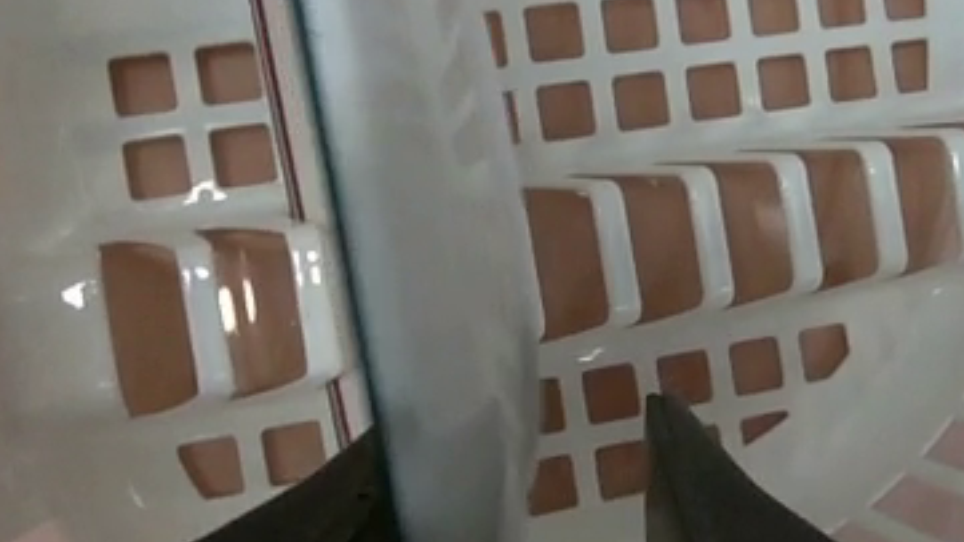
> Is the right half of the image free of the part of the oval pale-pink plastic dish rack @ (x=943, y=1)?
no
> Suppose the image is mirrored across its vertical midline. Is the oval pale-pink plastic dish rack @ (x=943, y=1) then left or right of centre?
left
